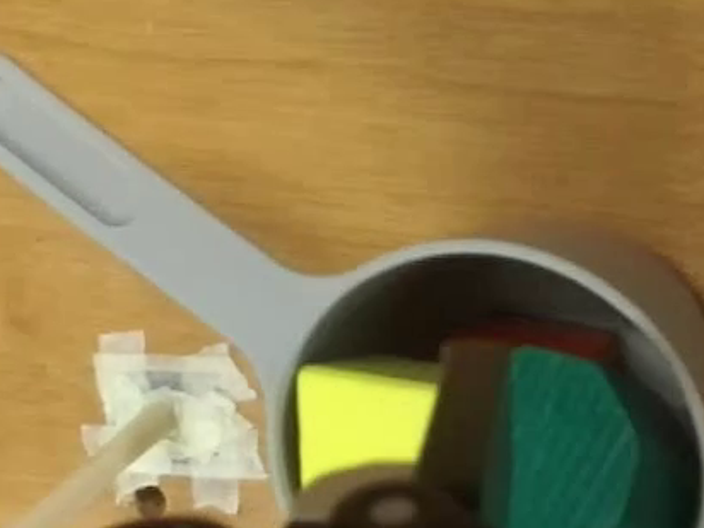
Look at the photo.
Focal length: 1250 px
From the lens, pixel (144, 293) is about 0.32 m away.
The distance from pixel (144, 293) to pixel (217, 110) is 0.05 m.
Between pixel (614, 89) and pixel (70, 289), the more distant from the lens is pixel (70, 289).
Going straight from pixel (393, 53) to pixel (70, 289) covers 0.11 m.
Pixel (200, 21) has a depth from the camera of 0.30 m.
